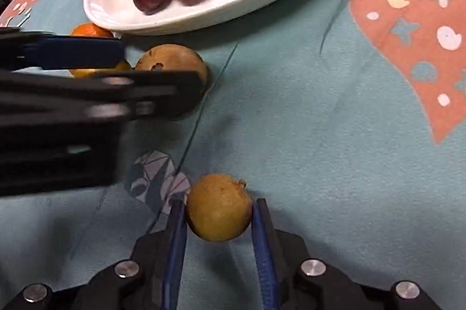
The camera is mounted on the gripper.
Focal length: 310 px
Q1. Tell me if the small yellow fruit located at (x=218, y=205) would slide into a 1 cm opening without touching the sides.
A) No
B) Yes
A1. A

